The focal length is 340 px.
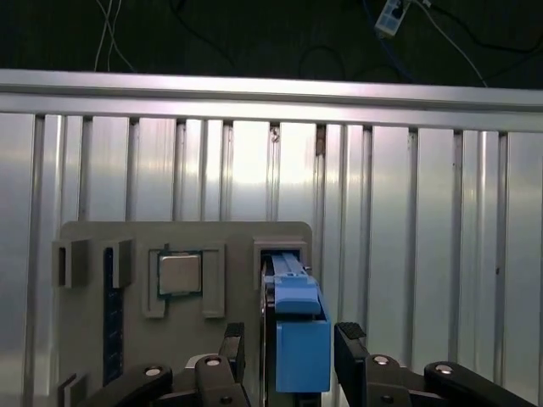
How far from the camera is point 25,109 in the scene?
28.5cm

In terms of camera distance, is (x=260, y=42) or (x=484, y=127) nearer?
(x=484, y=127)

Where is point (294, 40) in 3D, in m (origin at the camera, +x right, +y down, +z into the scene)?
(0.085, -0.558, 1.118)

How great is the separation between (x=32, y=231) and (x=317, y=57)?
41.38 inches

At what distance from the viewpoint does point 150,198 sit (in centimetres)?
28.6

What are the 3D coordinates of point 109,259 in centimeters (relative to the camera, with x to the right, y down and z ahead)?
(-12.1, 4.0, 25.4)

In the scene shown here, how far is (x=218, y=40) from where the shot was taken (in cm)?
111.6

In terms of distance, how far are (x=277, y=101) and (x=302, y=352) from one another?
0.225 m

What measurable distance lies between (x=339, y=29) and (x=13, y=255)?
3.761ft

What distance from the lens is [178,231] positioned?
27.6 cm

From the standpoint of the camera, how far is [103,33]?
112.2cm

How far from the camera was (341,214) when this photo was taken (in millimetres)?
289

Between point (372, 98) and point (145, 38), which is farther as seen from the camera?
point (145, 38)

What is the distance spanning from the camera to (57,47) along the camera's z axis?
3.681 ft

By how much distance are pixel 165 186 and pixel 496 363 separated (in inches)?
12.76

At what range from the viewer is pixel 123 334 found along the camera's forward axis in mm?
273

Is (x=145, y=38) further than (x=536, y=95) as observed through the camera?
Yes

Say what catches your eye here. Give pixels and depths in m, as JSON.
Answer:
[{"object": "chip", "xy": [180, 275], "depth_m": 0.266}, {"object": "disk", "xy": [301, 335], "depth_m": 0.126}]
